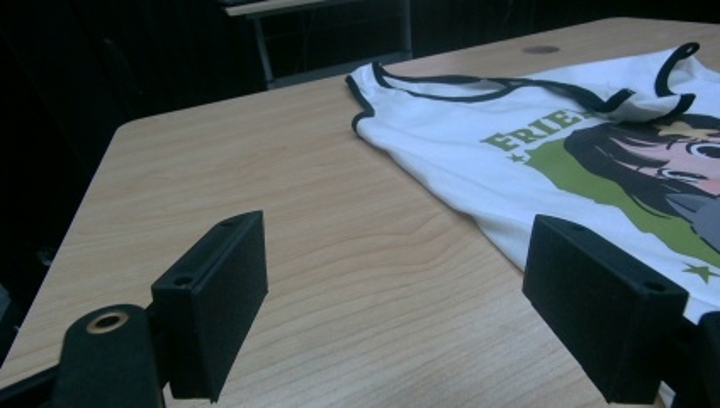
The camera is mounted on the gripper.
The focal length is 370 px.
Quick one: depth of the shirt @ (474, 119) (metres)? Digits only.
0.320
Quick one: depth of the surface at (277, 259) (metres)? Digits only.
0.202
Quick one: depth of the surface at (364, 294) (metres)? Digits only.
0.174
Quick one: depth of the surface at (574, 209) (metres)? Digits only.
0.202
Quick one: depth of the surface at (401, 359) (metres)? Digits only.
0.144
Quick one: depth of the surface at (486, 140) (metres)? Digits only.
0.289
